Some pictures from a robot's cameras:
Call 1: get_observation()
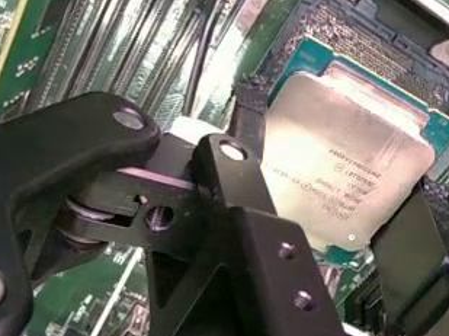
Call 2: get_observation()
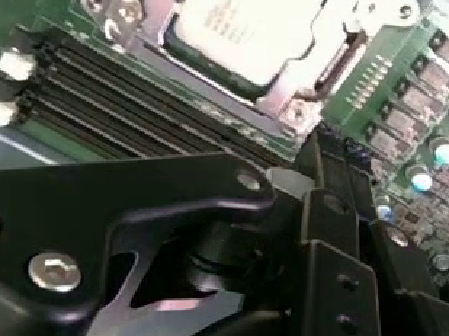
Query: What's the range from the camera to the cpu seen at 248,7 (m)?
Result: 0.199 m
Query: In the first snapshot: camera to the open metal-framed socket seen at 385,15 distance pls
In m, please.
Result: 0.149 m
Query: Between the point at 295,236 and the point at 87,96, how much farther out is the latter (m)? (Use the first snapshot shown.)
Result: 0.020 m
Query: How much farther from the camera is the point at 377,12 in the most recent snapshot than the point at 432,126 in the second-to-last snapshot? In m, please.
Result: 0.055 m
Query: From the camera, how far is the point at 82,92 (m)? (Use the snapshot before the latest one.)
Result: 0.170 m
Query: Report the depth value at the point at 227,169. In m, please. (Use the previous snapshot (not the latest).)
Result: 0.104 m
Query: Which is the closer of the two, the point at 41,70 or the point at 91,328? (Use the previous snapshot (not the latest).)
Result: The point at 41,70
